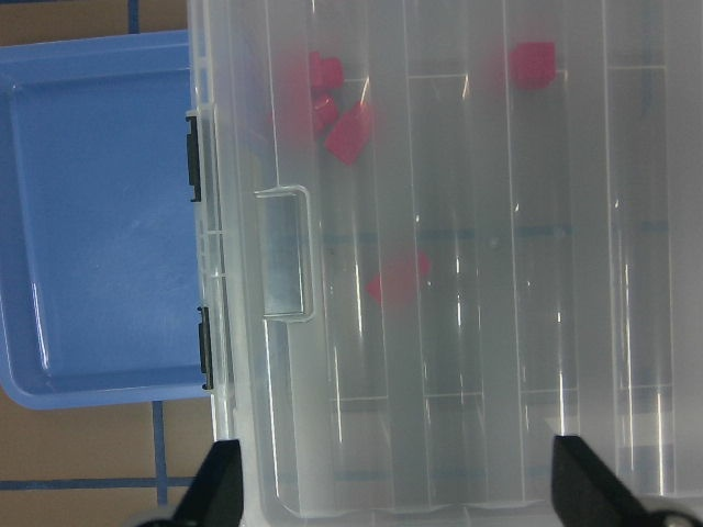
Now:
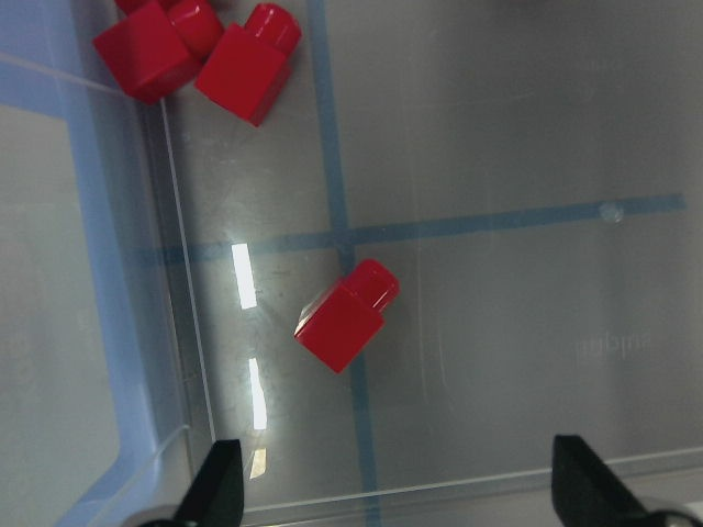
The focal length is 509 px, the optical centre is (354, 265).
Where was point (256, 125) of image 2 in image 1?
[349, 167]
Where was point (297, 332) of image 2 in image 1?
[368, 287]
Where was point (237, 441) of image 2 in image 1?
on the gripper
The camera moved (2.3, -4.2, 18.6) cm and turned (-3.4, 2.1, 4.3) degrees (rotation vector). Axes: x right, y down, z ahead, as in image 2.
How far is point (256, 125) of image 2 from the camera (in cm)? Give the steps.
Match in image 1: (349, 167)
Lens distortion: small
Corrected for the turn = (349, 167) rotated by (3.4, -2.1, -4.3) degrees = (322, 137)
Disparity in x = 322 − 256 = 66 px
Pixels from centre = 322 − 354 = -32 px
Depth = (focal length × move right − pixels from centre × move ahead) / disparity = (509 × 2.3 − (-32) × 18.6) / 66 = (1170.7 − (-595.2)) / 66 = 1765.9 / 66 = 26.8 cm
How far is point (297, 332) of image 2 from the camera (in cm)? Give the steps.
Match in image 1: (368, 287)
Lens distortion: small
Corrected for the turn = (368, 287) rotated by (3.4, -2.1, -4.3) degrees = (350, 256)
Disparity in y = 256 − 332 = -76 px
Pixels from centre = 256 − 265 = -9 px
Depth = (focal length × move down − pixels from centre × move ahead) / disparity = (509 × (-4.2) − (-9) × 18.6) / (-76) = (-2137.8 − (-167.4)) / (-76) = -1970.4 / (-76) = 25.9 cm
